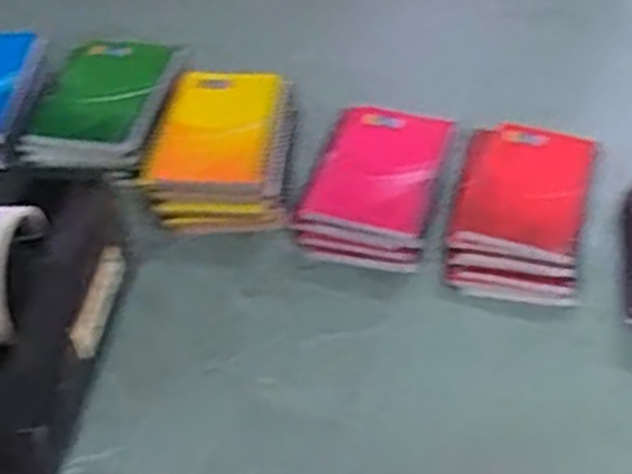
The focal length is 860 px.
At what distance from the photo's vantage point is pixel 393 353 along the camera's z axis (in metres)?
0.591

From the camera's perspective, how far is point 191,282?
0.642 meters

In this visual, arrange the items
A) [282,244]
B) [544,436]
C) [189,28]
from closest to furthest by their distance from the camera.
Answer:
[544,436], [282,244], [189,28]

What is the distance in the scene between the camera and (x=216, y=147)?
677 mm

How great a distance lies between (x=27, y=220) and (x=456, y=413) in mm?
293

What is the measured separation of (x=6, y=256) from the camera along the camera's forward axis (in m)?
0.539

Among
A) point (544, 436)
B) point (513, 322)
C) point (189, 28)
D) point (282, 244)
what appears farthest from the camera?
point (189, 28)

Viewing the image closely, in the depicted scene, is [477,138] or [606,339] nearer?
[606,339]

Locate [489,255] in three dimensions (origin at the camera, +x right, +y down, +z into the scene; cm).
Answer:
(12.6, 1.3, 61.7)

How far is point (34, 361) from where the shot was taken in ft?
1.807

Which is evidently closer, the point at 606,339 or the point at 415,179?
the point at 606,339

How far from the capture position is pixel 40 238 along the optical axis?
0.550 metres

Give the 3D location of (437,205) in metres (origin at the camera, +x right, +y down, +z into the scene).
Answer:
(0.092, -0.024, 0.640)

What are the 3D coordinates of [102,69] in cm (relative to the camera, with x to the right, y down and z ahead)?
(-18.3, -14.5, 76.6)

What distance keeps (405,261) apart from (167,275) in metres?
0.174

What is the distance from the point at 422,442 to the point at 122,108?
0.381 meters

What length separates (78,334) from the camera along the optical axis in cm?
56.5

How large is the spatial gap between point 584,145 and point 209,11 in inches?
21.64

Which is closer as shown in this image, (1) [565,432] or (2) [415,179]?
(1) [565,432]

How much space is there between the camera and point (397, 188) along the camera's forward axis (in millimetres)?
641

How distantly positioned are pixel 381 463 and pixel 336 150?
0.254 meters

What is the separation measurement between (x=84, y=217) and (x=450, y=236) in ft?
0.822

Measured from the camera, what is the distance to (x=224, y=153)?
671mm
